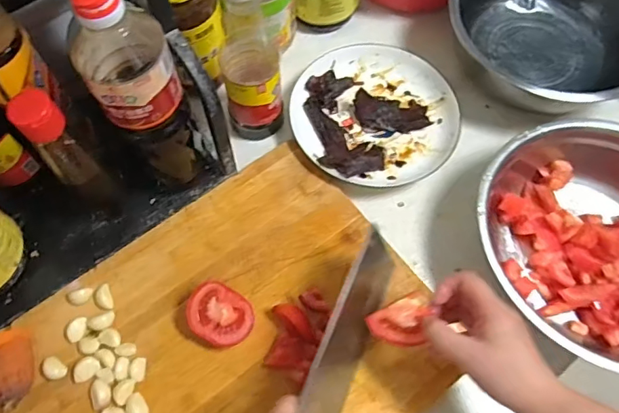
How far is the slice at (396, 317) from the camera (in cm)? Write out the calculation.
Endpoints: (369, 315), (432, 314)
True span ~ 5.6 cm
Span in the image = sqrt((432 - 369)**2 + (315 - 314)**2) = 63 px
Focal length ~ 480 px
Distance from the camera = focal length * true span / span in the image = 480 * 5.6 / 63 = 42.7 cm
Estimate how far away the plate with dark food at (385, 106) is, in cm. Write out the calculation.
Endpoints: (288, 115), (460, 115)
True span ~ 21.5 cm
Span in the image = 460 - 288 = 172 px
Distance from the camera = focal length * true span / span in the image = 480 * 21.5 / 172 = 60.0 cm
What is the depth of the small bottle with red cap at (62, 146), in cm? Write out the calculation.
Endpoints: (17, 95), (116, 215)
True span ~ 15.2 cm
Span in the image = sqrt((116 - 17)**2 + (215 - 95)**2) = 156 px
Distance from the camera = focal length * true span / span in the image = 480 * 15.2 / 156 = 46.8 cm
